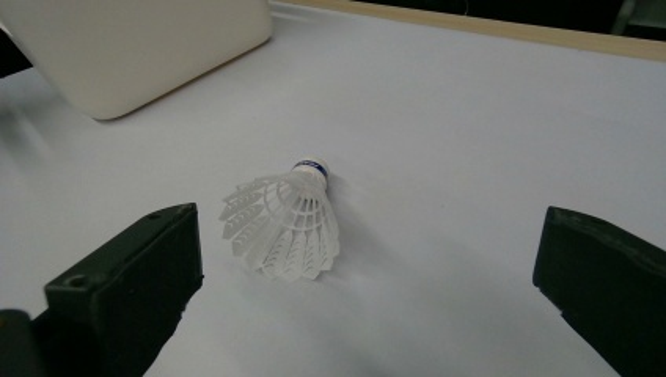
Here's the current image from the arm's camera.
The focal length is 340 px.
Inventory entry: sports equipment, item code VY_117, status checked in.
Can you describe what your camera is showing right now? A white shuttlecock with a blue band lies on a white surface between two dark gripper fingers, with part of a pale, rounded-corner object at the upper left.
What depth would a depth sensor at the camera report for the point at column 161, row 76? 34.9 centimeters
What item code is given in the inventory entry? The item code in the entry is VY_117.
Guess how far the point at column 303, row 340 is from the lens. 16.2 centimeters
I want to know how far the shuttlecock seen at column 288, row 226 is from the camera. 20.7 centimeters
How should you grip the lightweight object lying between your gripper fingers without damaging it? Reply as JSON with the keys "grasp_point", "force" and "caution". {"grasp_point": "the rounded base at the narrow end", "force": "gentle", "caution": "avoid squeezing the thin flared skirt, which could bend or crack"}
